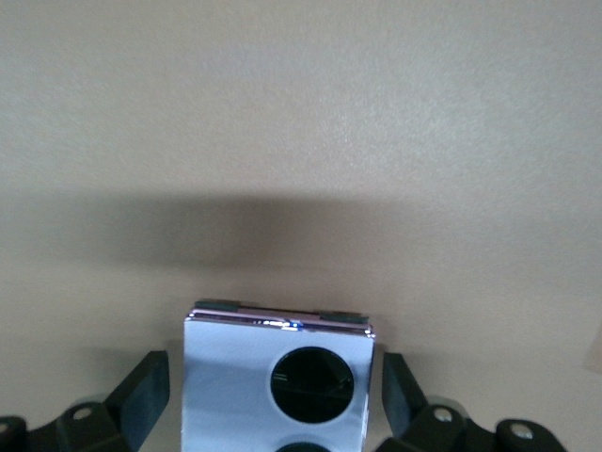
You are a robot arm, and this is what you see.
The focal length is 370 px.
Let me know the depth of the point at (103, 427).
10cm
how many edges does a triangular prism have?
A triangular prism has nine edges.
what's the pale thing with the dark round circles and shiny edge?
a flip phone, folded shut
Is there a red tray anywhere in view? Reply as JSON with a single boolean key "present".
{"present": false}
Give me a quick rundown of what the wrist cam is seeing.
A pale lavender-white device with dark round lenses and a shiny purplish edge sits at the bottom centre, between two black gripper fingers. Behind it is a plain beige-grey surface with a soft dark shadow band across it.
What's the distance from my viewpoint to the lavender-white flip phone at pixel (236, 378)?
14cm
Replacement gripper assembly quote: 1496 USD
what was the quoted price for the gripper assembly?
The gripper assembly was quoted at 1496 USD.
